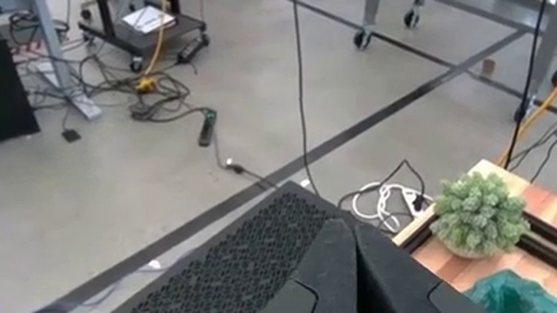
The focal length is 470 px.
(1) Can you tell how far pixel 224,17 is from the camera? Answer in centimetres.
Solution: Roughly 356.8 centimetres
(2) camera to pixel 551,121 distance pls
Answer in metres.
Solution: Roughly 2.520 metres
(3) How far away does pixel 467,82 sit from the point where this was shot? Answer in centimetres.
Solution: Roughly 290.3 centimetres
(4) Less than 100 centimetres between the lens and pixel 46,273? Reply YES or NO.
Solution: NO
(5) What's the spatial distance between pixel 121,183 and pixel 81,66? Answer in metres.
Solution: Roughly 1.172 metres
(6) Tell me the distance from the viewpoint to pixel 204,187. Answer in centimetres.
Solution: Roughly 208.2 centimetres
